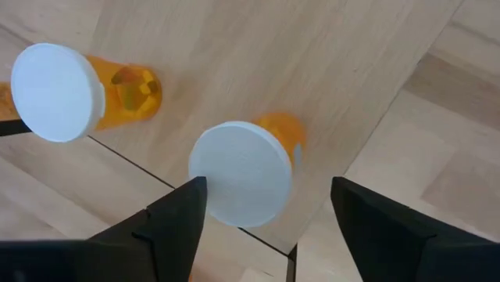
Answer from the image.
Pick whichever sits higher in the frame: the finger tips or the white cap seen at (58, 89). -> the white cap seen at (58, 89)
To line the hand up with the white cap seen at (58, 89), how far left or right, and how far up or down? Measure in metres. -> left: 0.098 m / up: 0.038 m
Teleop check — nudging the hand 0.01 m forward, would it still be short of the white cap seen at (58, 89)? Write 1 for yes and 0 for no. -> 1
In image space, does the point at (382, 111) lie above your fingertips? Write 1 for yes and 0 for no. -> 1
